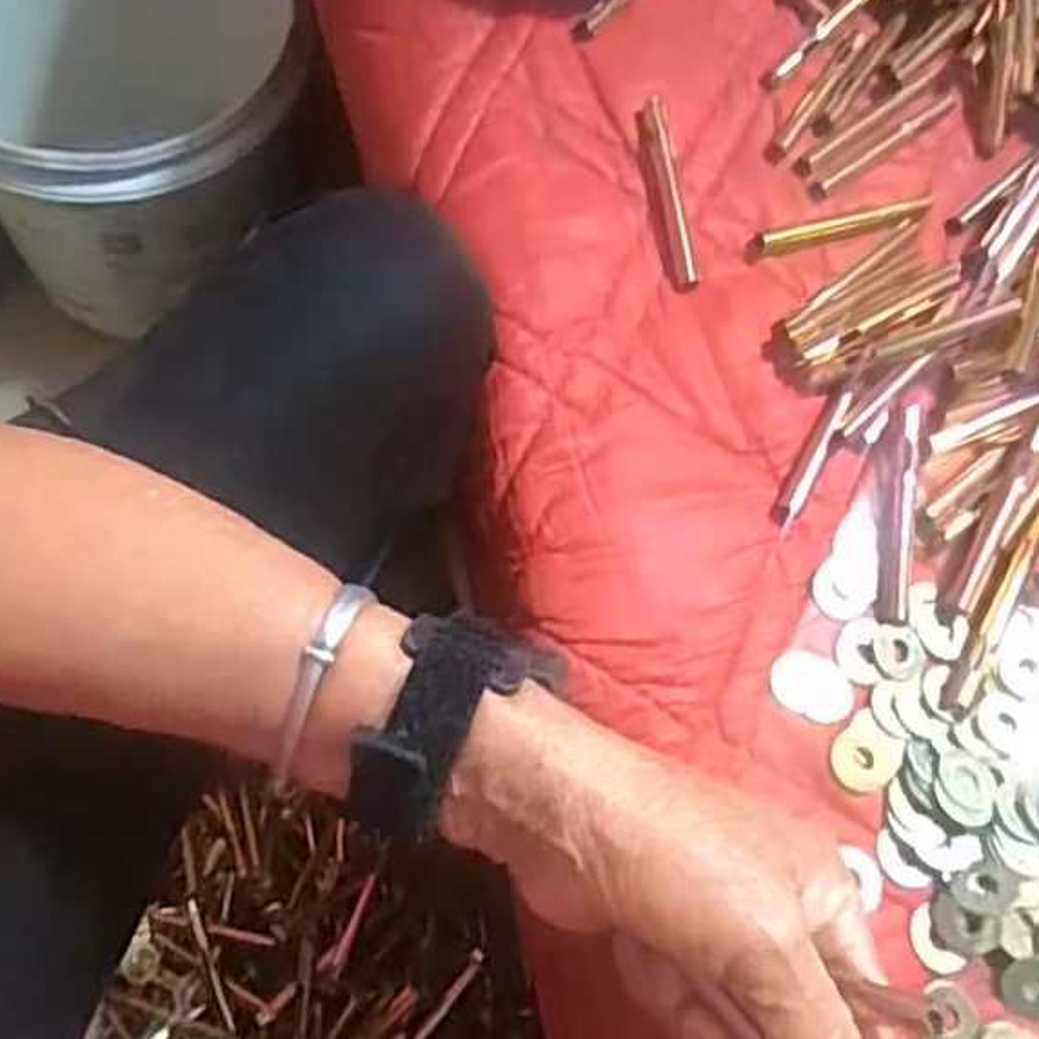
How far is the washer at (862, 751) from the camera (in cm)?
36.4
